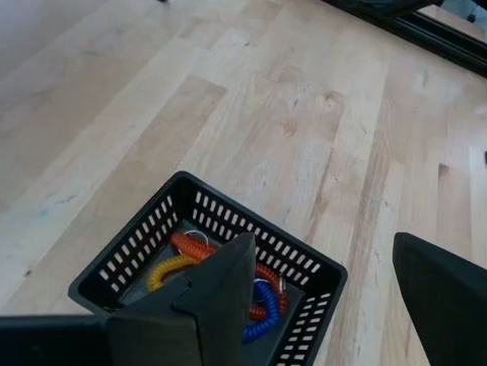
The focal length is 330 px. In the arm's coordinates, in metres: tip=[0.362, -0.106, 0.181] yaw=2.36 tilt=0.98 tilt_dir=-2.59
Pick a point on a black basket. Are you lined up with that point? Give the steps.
Black basket: at (185, 201)
Going straight down, the gripper lands at: (229, 335)
Gap right in the image ≈ -0.052 m
Gap up in the image ≈ 0.098 m
Image right, in the arm's axes = (cos(yaw), sin(yaw)) = (cos(2.36), sin(2.36)) = (-0.710, 0.704)
Image up, in the arm's axes = (-sin(yaw), cos(yaw)) = (-0.704, -0.710)
Move = gap right × image right + gap up × image up = -0.052 × (-0.710, 0.704) + 0.098 × (-0.704, -0.710) = (-0.032, -0.106) m
Goal = tip + move = (0.362, -0.106) + (-0.032, -0.106) = (0.330, -0.212) m
Length of the move = √((-0.032)² + (-0.106)²) = 0.111 m
Lined up (within 0.02 m)? 0.111 ≥ 0.02, so no
